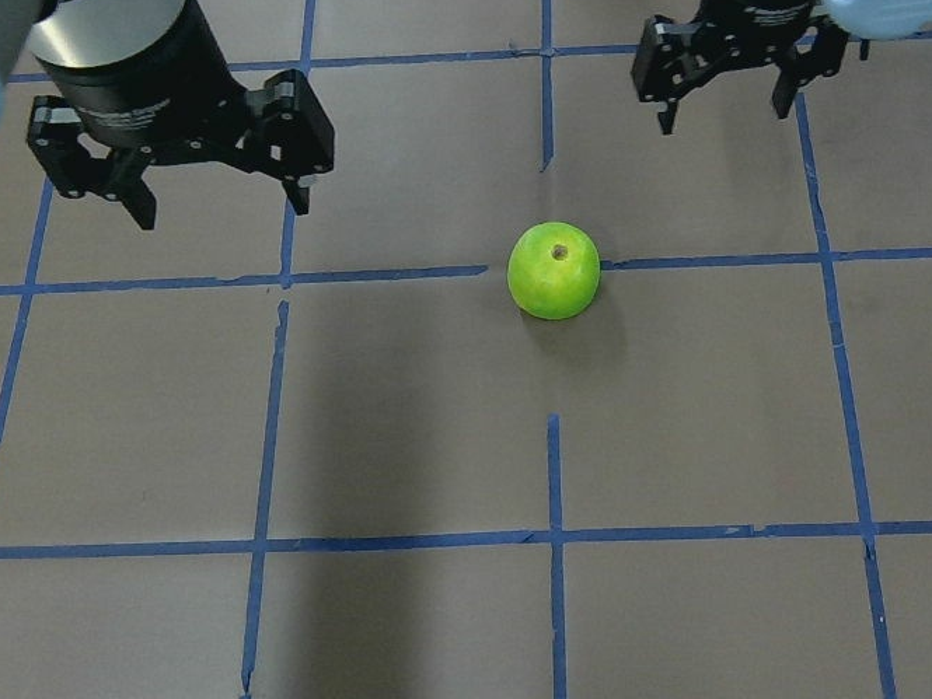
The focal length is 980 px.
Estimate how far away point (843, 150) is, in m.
0.91
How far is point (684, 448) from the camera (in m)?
0.81
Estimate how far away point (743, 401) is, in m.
0.83
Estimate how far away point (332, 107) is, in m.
0.97
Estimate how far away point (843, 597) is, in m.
0.75
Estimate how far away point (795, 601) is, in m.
0.76
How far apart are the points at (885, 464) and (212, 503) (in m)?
0.55
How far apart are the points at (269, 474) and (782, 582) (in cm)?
42.7
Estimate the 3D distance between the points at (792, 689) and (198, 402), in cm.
53.7
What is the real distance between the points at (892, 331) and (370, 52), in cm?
56.8
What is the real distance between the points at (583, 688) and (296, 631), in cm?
22.8
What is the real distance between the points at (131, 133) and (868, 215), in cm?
65.8
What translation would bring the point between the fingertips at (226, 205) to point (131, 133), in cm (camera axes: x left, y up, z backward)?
0.5, 2.3, 12.8
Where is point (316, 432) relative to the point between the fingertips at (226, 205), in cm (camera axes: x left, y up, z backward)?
-0.1, -17.3, -24.4
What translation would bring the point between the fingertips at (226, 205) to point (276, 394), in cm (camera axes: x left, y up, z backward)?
3.7, -14.3, -26.1
